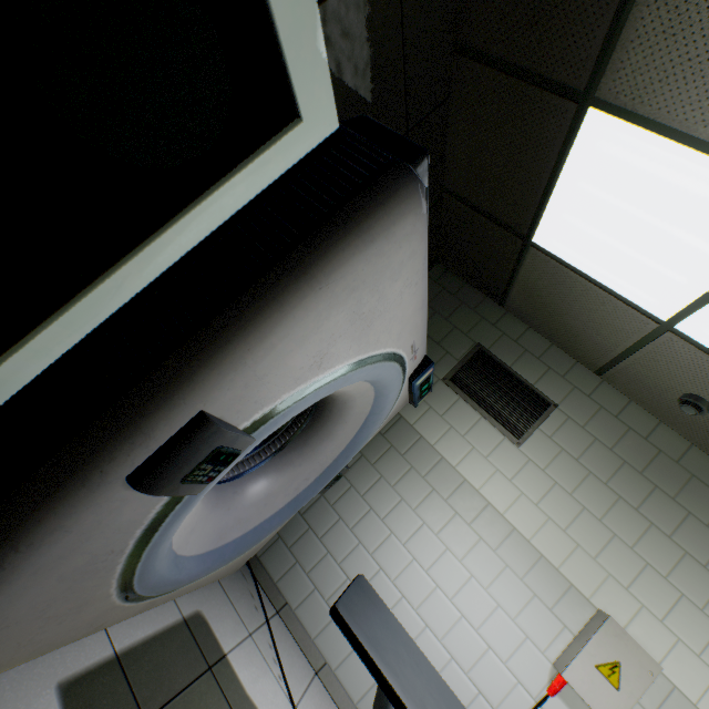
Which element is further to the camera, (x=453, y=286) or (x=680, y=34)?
(x=453, y=286)

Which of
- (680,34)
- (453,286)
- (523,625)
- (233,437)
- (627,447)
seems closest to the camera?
(233,437)

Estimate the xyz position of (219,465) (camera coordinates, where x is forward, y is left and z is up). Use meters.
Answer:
(1.13, 0.43, -0.35)

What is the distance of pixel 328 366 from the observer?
1.26 meters

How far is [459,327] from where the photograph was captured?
348 cm

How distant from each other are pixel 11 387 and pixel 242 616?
8.17 ft

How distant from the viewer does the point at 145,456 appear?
0.95 metres

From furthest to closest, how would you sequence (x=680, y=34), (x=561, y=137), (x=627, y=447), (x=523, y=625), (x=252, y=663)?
(x=627, y=447) > (x=523, y=625) > (x=252, y=663) > (x=561, y=137) > (x=680, y=34)

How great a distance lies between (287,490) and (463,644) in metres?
1.78

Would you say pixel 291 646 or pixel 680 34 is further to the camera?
pixel 291 646

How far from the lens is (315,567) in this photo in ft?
9.68

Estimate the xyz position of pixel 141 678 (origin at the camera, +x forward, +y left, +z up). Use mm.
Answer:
(1625, 978, -1485)

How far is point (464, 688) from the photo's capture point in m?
2.51

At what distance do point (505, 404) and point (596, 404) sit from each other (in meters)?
0.73

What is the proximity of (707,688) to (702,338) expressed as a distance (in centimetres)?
228

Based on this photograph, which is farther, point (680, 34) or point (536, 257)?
point (536, 257)

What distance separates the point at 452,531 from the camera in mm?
2867

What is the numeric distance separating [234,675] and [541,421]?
2807mm

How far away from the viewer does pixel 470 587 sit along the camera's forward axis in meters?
2.71

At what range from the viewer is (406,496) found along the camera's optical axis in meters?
3.02

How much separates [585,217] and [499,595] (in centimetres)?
269

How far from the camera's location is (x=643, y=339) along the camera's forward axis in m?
2.41

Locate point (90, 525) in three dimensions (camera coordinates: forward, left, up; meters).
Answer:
(0.96, 0.72, -0.46)
